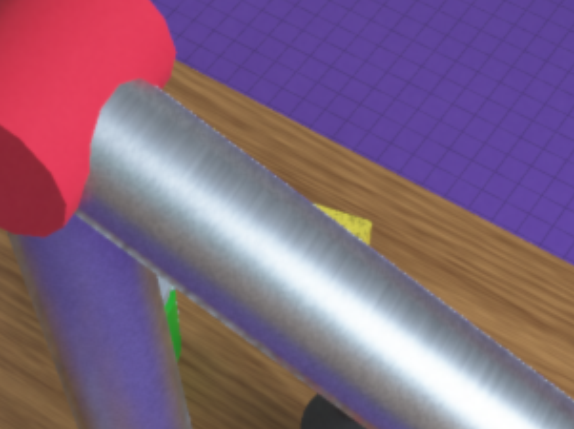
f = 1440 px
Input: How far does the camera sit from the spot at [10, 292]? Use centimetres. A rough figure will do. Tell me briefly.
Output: Approximately 111cm.
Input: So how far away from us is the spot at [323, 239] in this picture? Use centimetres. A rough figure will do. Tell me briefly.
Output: Its depth is about 47cm.
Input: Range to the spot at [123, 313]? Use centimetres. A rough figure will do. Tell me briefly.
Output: About 55cm from the camera.
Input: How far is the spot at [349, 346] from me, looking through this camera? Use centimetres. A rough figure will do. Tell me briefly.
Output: Maybe 47cm.
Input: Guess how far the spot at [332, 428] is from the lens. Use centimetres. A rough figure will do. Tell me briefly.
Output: The spot at [332, 428] sits about 89cm away.
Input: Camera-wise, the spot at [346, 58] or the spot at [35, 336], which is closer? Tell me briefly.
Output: the spot at [35, 336]
